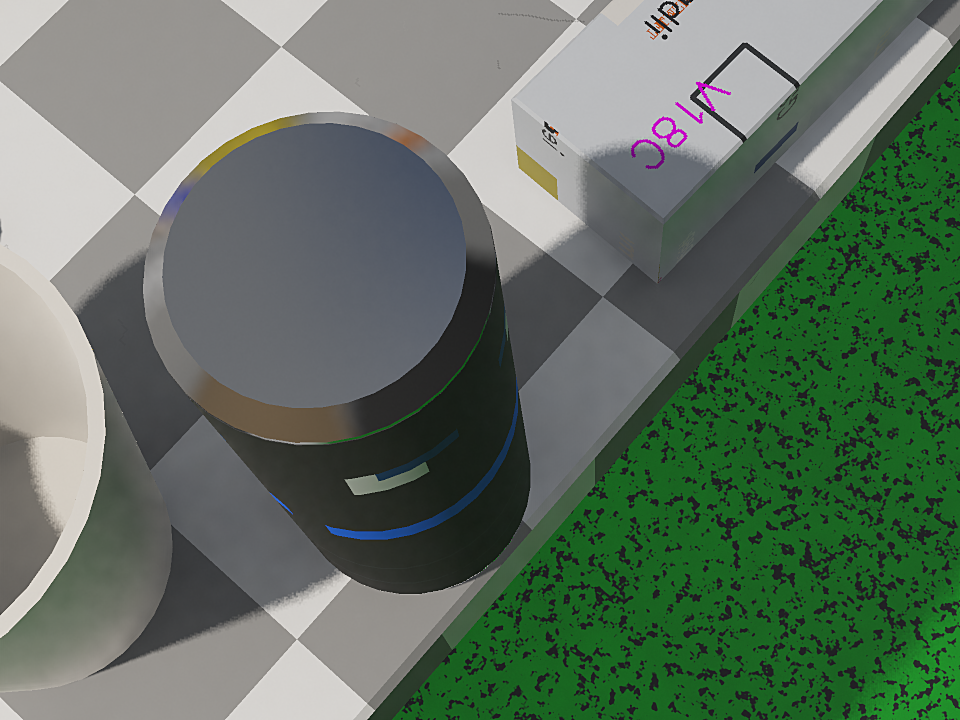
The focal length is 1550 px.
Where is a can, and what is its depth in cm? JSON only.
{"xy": [349, 342], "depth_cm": 22.2}
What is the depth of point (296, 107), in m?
0.386
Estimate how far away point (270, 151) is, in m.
0.233
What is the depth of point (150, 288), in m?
0.230
